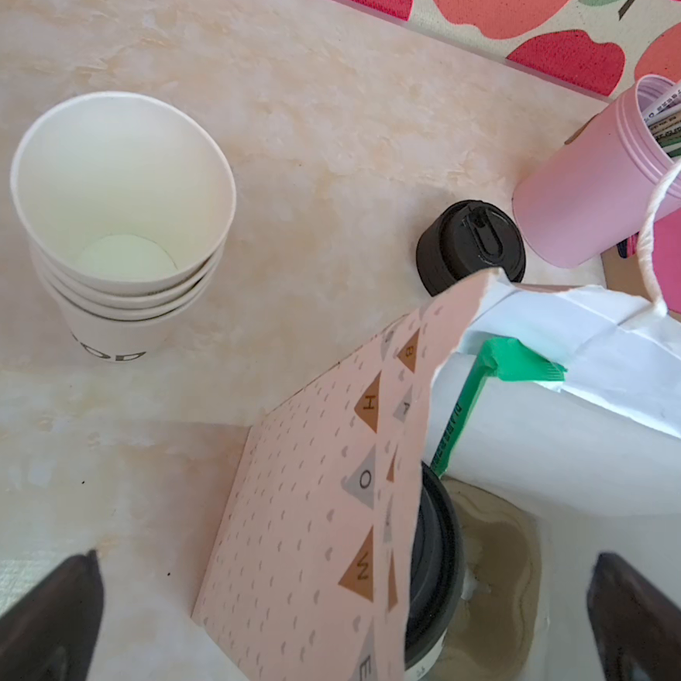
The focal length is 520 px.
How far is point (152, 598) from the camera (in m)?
0.30
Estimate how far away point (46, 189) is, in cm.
23.3
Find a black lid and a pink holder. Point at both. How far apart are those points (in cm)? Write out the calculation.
Black lid: pixel (471, 240), depth ≈ 43.6 cm
Pink holder: pixel (579, 204), depth ≈ 47.1 cm
Offset across the image ≈ 11.2 cm
Depth offset = 47.1 − 43.6 = 3.5 cm
Straight-line distance = √(offset across the image² + depth offset²) = √(11.2² + 3.5²) = 11.7 cm
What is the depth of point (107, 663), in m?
0.28
